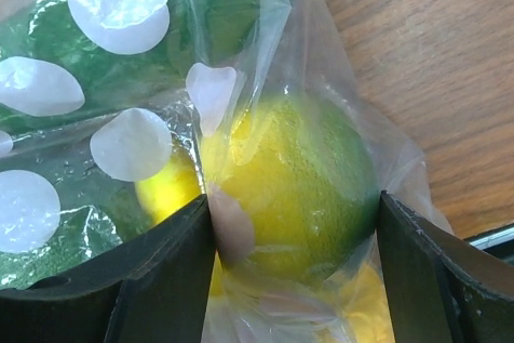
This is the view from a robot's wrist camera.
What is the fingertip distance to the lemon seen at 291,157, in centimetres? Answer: 2.8 centimetres.
